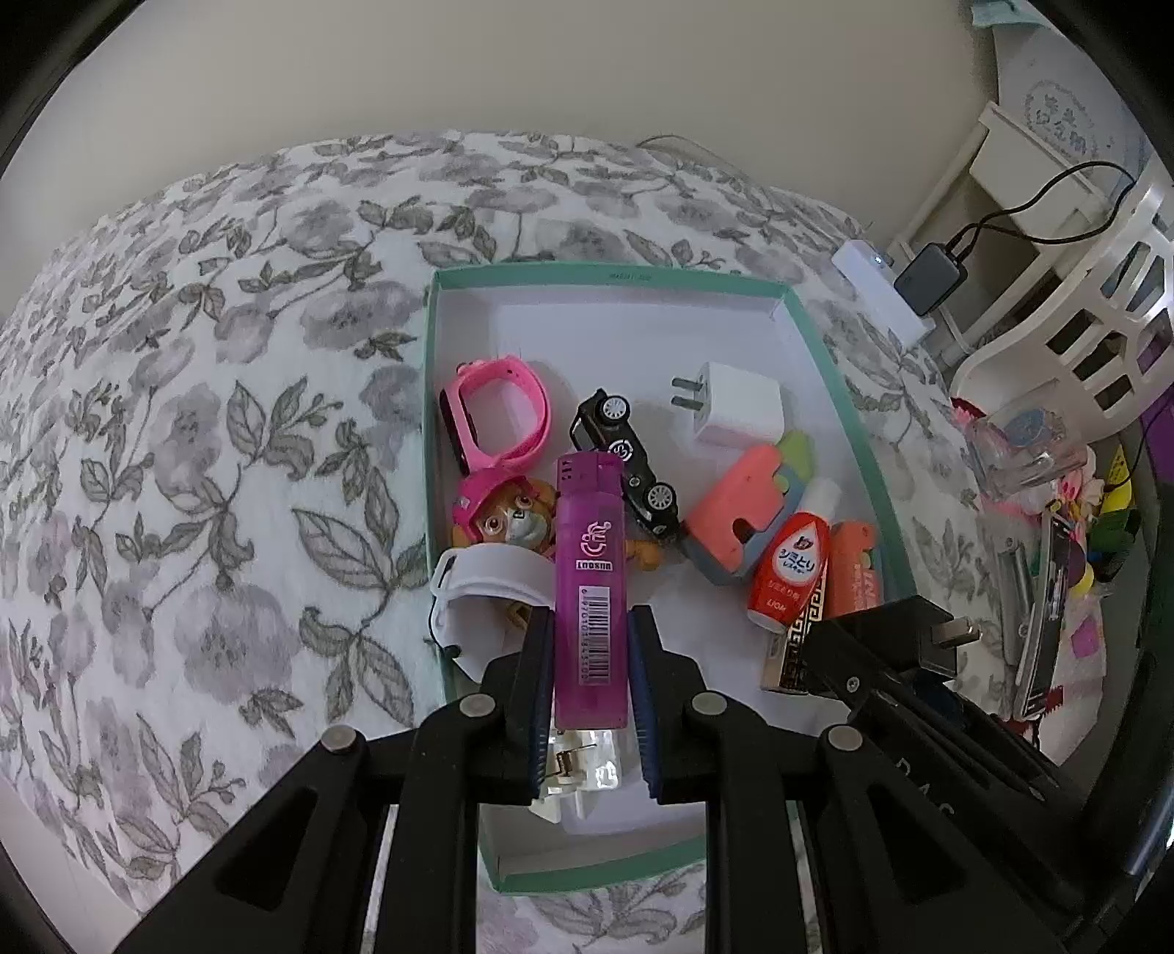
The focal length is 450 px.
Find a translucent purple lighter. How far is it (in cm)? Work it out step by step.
Location: (588, 521)
Edge pixels: (589, 451), (591, 728)
Apparent size = sqrt((591 - 589)^2 + (728 - 451)^2) = 277 px
Physical size ≈ 8.1 cm
Depth = focal length * physical size / apparent size = 450 * 8.1 / 277 = 13.2 cm
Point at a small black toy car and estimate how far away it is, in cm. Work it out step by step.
Location: (601, 425)
Edge pixels: (584, 402), (678, 516)
Apparent size = sqrt((678 - 584)^2 + (516 - 402)^2) = 148 px
Physical size ≈ 6.6 cm
Depth = focal length * physical size / apparent size = 450 * 6.6 / 148 = 20.1 cm
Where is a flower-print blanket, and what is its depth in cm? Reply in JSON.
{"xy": [213, 571], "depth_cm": 17.0}
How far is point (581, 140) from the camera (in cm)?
36.2
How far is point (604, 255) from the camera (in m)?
0.286
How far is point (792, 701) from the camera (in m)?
0.193
